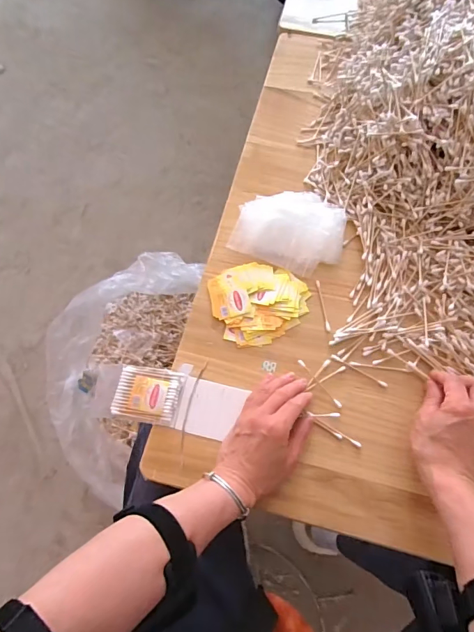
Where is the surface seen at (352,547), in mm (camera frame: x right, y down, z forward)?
(217, 435, 755)

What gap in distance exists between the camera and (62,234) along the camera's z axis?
127.7 centimetres

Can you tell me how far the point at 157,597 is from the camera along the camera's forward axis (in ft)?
1.018

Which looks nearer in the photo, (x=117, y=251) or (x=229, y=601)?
(x=229, y=601)

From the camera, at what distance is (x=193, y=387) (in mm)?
484

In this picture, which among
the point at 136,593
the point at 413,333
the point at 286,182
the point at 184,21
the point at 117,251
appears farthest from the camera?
the point at 184,21

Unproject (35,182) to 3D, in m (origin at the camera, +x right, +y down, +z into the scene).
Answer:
(-0.691, -0.457, 1.377)

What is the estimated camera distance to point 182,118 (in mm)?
1376

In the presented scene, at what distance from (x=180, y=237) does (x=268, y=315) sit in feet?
2.608

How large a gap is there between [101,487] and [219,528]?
550mm

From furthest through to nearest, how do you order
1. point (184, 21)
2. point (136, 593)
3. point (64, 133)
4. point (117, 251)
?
point (184, 21) > point (64, 133) > point (117, 251) > point (136, 593)

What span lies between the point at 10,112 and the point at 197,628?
1791mm

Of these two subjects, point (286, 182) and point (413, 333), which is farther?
point (286, 182)

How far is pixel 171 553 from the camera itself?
1.064 feet

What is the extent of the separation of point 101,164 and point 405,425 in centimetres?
128.5

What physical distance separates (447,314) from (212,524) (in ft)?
1.181

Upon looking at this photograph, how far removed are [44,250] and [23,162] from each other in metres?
0.417

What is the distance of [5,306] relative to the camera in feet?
4.234

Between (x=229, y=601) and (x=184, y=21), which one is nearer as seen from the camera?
(x=229, y=601)

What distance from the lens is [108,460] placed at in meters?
0.843

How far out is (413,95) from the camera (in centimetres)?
52.7

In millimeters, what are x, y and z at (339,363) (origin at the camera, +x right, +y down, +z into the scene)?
(124, 58, 485)

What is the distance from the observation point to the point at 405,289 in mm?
508
